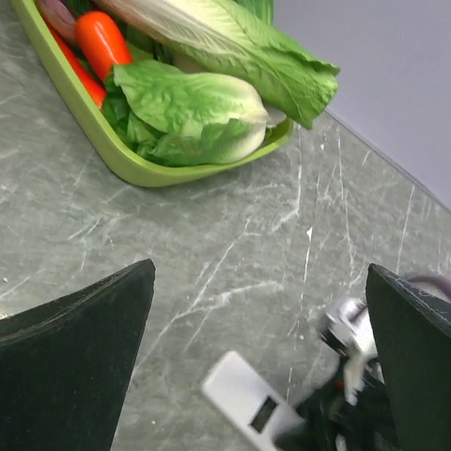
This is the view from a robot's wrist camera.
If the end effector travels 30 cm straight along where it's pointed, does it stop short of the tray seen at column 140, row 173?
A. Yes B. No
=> B
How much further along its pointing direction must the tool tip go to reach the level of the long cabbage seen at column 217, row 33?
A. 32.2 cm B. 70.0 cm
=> A
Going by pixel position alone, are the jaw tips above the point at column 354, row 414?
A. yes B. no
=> A
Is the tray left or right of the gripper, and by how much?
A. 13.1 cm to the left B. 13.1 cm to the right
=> A
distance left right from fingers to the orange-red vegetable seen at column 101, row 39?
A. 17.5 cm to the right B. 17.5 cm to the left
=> B
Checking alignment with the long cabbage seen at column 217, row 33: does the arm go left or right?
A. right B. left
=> B
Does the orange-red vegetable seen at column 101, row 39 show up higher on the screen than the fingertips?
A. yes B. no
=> A
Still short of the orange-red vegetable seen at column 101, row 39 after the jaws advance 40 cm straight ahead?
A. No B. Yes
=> A
